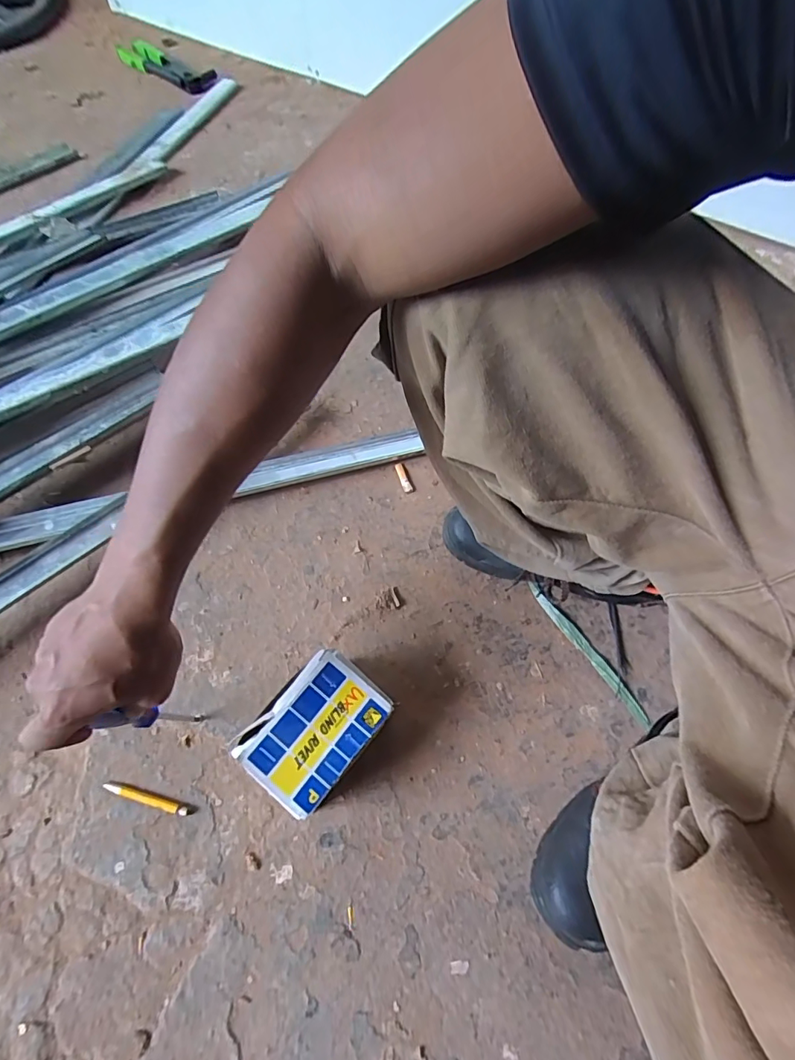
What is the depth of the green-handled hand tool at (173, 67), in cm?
98.8
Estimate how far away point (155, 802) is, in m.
0.465
